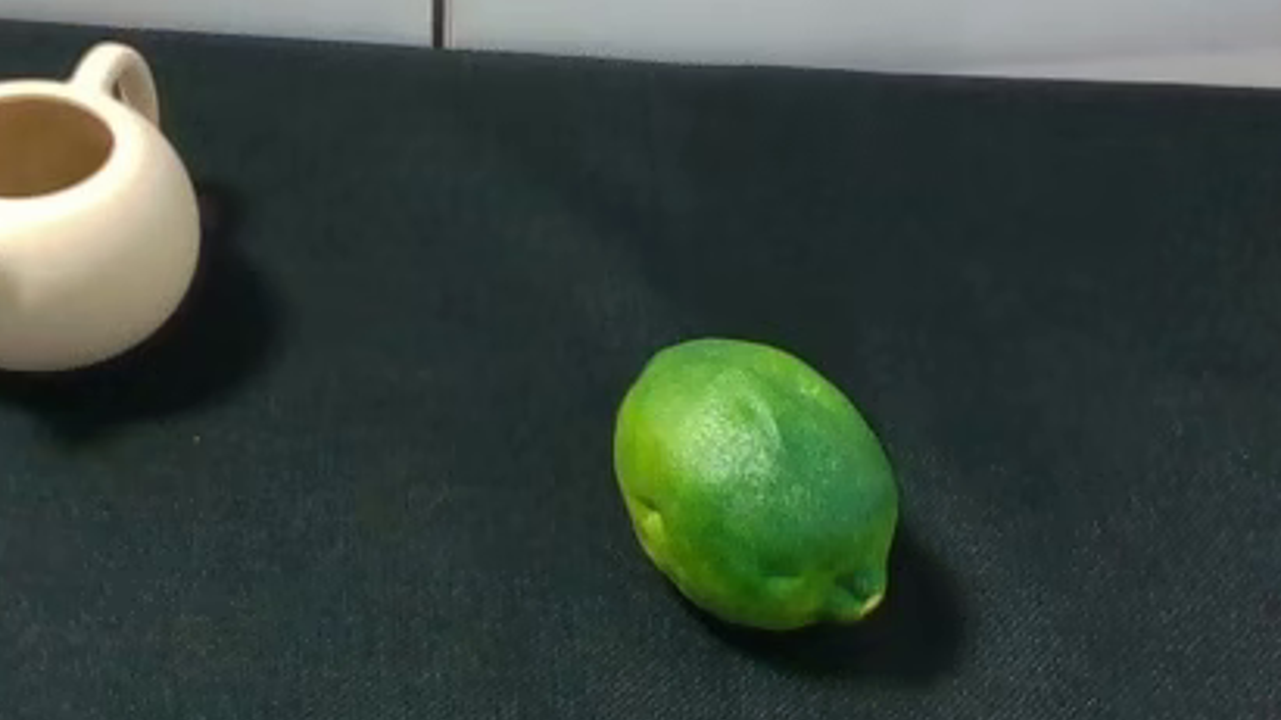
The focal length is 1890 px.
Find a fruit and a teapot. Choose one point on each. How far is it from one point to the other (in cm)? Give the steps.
Fruit: pixel (758, 478), depth ≈ 44.7 cm
Teapot: pixel (35, 225), depth ≈ 48.3 cm
Gap in the image plane ≈ 19.1 cm
Depth gap = 48.3 − 44.7 = 3.6 cm
Straight-line distance = √(gap in the image plane² + depth gap²) = √(19.1² + 3.6²) = 19.4 cm
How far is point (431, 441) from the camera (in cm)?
52.0
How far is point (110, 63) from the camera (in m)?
0.535
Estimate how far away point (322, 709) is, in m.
0.458
